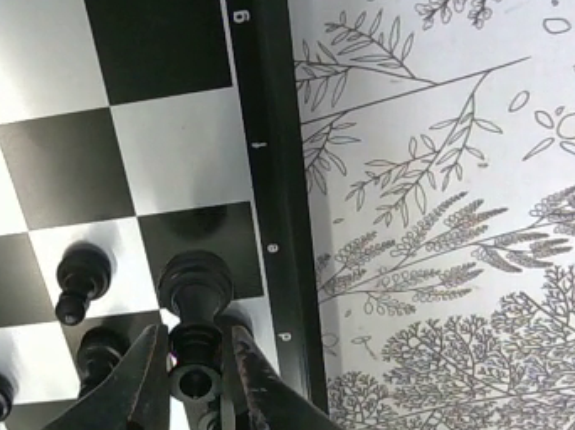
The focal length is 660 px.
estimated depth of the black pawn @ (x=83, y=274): 7.3 in.
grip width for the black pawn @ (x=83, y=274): 0.5 in.
